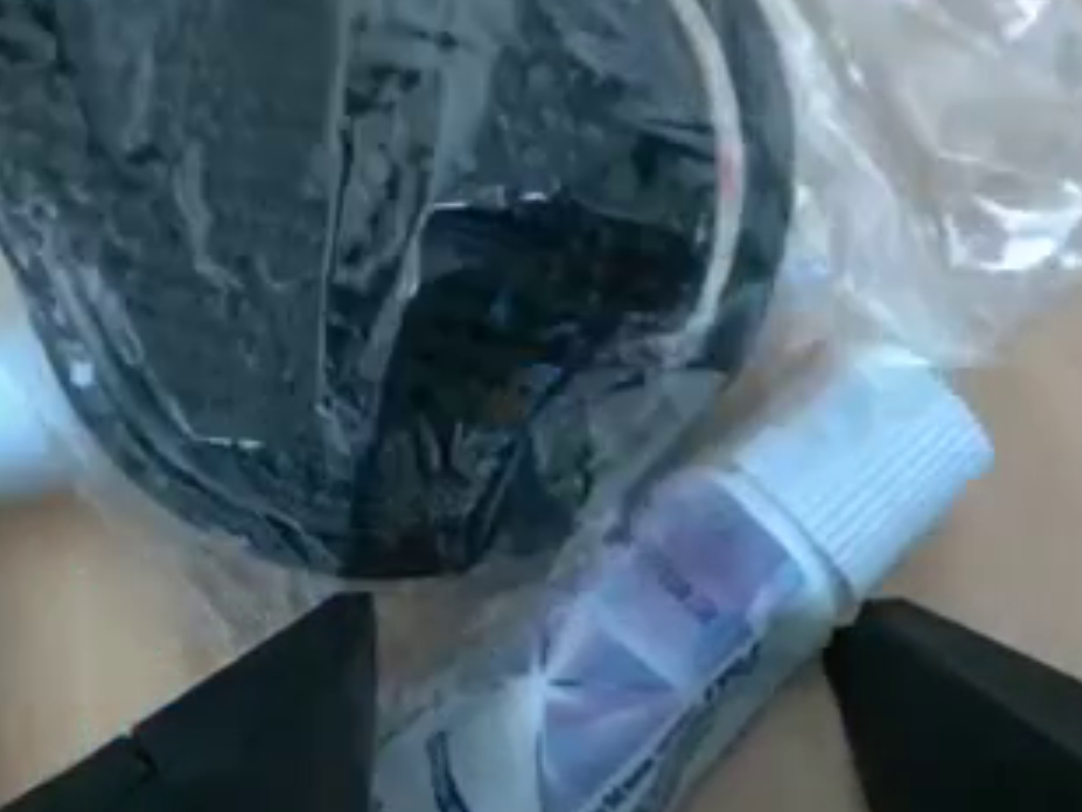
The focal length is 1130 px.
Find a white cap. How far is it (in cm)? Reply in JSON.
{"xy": [859, 456], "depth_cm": 9.5}
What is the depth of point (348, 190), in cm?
9.8
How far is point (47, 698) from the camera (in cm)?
11.3
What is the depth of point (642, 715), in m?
0.090
